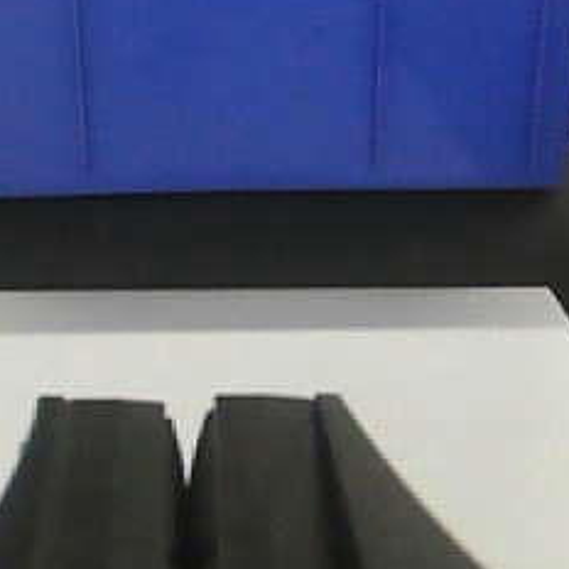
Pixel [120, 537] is 9.9 inches above the tabletop.
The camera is 12.1 inches above the tabletop.
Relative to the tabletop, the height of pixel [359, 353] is 0.0 inches.
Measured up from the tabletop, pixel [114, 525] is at 9.9 inches.
